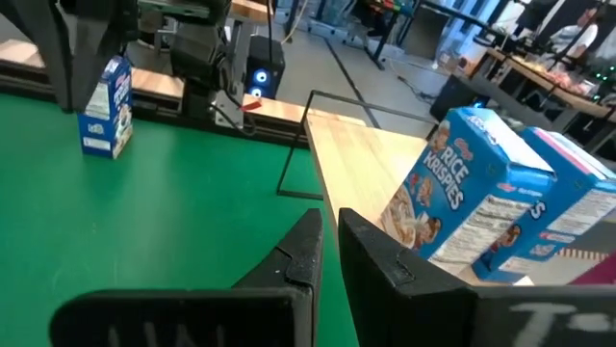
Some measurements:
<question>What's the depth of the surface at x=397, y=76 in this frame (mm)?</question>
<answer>It's roughly 4173 mm from the lens.</answer>
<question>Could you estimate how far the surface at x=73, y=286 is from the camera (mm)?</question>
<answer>About 302 mm from the camera.</answer>
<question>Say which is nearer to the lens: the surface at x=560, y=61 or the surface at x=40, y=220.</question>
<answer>The surface at x=40, y=220.</answer>
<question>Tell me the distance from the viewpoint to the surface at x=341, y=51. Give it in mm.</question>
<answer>The camera is 4291 mm from the surface at x=341, y=51.</answer>
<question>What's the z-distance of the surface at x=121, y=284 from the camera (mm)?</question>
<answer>318 mm.</answer>
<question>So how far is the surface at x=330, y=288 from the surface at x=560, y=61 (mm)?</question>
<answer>Roughly 3742 mm.</answer>
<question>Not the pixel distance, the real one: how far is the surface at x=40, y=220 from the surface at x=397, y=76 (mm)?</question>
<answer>My estimate is 4327 mm.</answer>
